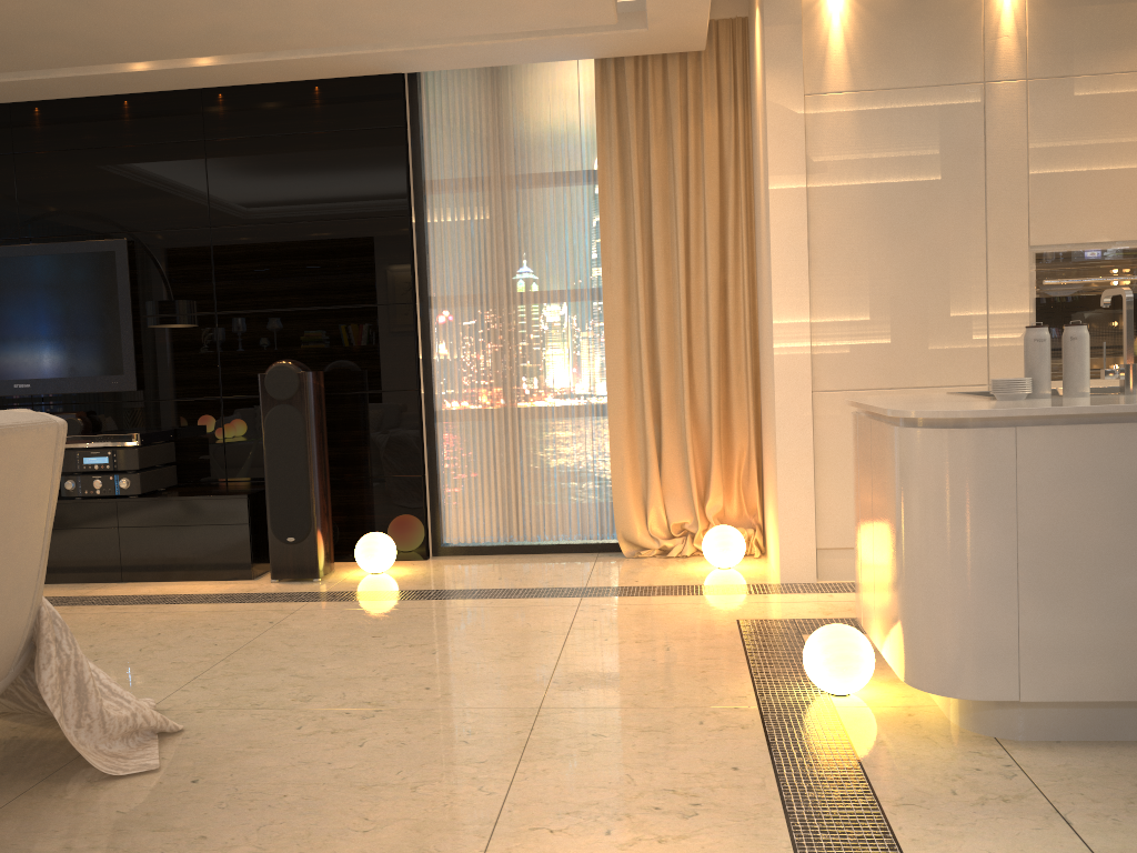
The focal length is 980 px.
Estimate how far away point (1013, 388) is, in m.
2.80
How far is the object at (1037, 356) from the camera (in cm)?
285.1
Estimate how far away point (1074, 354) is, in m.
2.80
